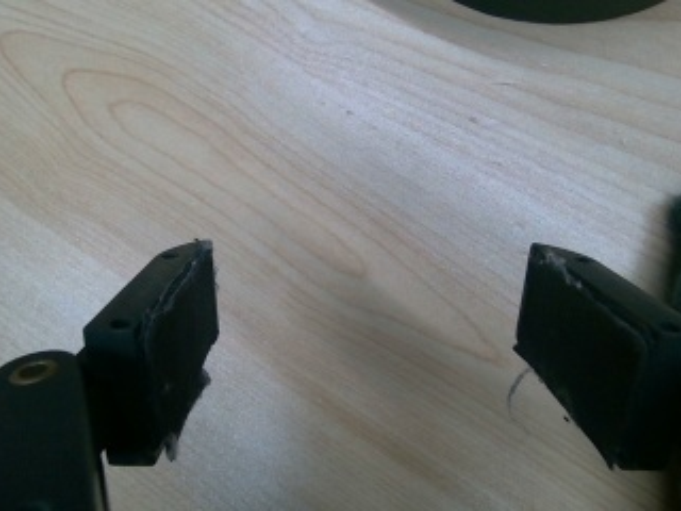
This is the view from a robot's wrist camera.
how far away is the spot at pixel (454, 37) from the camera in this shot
Approximately 16 cm

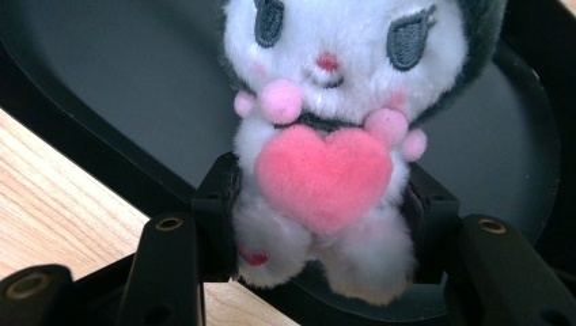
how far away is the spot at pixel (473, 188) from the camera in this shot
Approximately 14 cm

